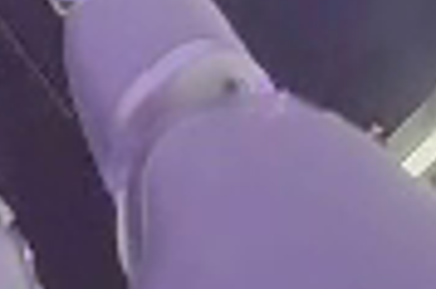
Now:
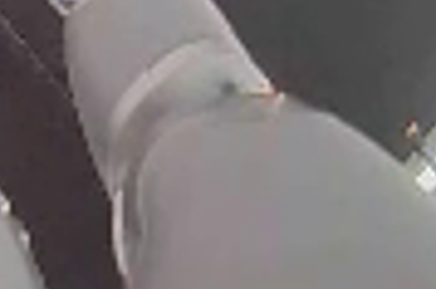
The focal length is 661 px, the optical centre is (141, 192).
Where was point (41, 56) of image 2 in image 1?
[16, 31]
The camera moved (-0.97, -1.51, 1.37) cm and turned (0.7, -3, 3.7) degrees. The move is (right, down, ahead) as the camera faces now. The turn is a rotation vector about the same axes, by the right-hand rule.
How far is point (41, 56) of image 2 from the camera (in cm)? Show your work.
In image 1: (16, 31)
Lens distortion: too large to triangulate
Depth ≈ 99.0 cm
